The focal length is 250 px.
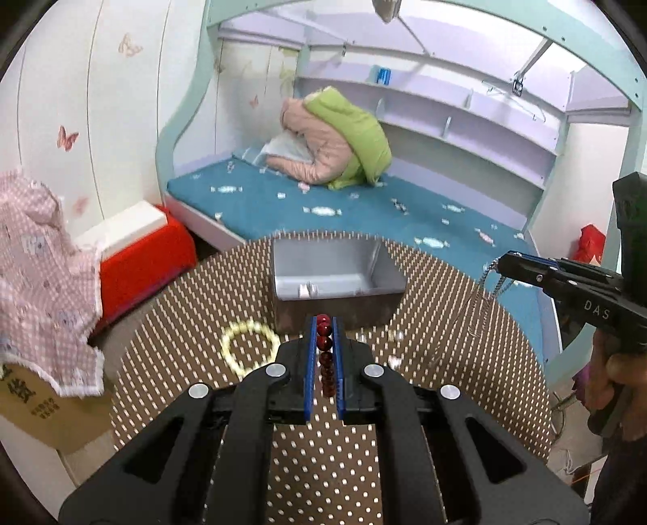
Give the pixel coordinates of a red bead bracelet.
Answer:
[324, 351]

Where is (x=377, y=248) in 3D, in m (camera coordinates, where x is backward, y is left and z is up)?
(-0.328, -0.072, 0.015)

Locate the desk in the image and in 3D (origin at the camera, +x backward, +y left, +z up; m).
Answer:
(445, 307), at (-0.335, -0.182, -0.071)

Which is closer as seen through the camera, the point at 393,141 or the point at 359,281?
the point at 359,281

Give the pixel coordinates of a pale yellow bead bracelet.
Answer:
(249, 343)

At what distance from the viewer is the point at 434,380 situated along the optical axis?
0.240 m

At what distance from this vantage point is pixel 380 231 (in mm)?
1025

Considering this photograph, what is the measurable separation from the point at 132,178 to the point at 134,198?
120 mm

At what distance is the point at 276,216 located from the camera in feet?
3.327

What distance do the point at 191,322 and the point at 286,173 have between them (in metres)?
1.226

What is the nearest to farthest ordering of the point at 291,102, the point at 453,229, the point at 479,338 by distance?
1. the point at 479,338
2. the point at 453,229
3. the point at 291,102

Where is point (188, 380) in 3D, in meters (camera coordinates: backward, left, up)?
(-0.204, 0.138, -0.123)

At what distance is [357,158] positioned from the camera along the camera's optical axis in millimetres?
1238

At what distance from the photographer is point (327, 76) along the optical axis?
4.848ft

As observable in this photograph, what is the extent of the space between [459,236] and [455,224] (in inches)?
4.83

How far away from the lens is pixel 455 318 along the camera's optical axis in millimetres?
318

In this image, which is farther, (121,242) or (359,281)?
(121,242)

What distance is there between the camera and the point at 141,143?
3.014ft

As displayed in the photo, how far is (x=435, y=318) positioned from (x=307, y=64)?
79.33 inches

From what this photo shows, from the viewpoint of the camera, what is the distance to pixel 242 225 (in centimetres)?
93.5
